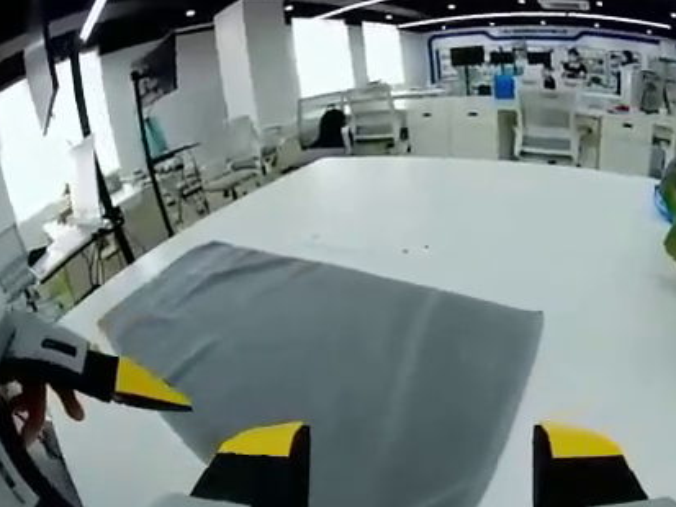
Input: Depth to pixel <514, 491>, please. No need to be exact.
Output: 194 millimeters
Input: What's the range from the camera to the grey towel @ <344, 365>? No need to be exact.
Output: 371 millimeters
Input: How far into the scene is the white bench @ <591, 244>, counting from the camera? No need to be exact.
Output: 456 millimeters
